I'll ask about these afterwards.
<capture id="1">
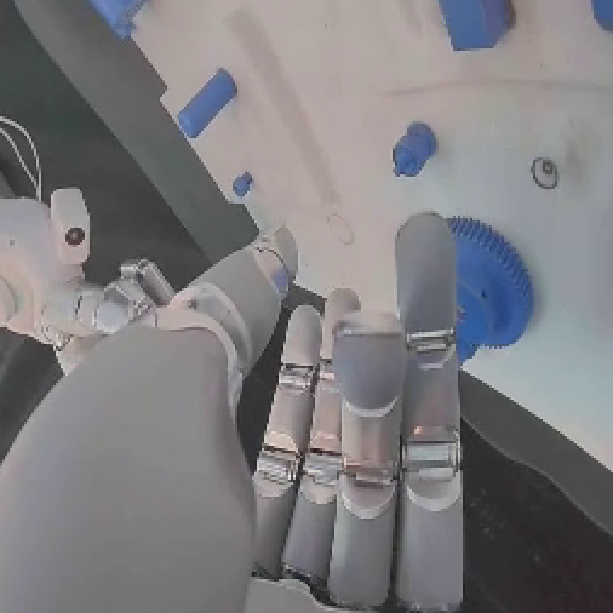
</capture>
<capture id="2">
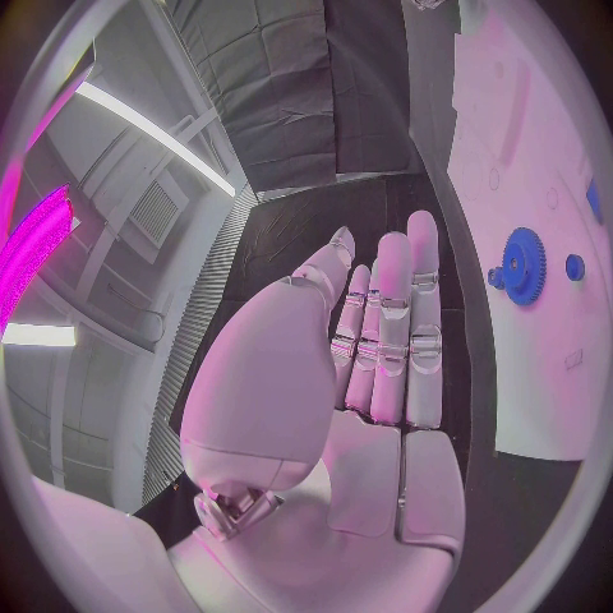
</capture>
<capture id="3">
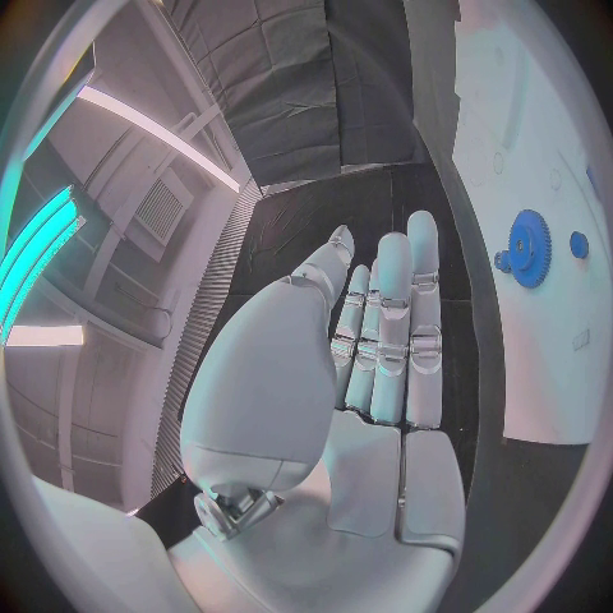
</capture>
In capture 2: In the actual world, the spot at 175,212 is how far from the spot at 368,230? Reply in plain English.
I get 197.0 cm.
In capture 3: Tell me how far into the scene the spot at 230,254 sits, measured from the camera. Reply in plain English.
Maybe 128.9 cm.
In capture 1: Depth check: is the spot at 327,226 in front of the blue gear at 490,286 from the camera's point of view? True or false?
False
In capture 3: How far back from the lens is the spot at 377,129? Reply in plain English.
81.6 cm, roughly.
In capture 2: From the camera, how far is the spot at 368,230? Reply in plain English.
I'd estimate 87.2 cm.
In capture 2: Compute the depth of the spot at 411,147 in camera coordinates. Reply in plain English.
Around 81.6 cm.
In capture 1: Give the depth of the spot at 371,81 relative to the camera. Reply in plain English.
Depth: 13.4 cm.
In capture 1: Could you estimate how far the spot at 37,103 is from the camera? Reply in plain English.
Its depth is about 65.3 cm.
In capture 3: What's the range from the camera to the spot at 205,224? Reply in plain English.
It's about 168.5 cm away.
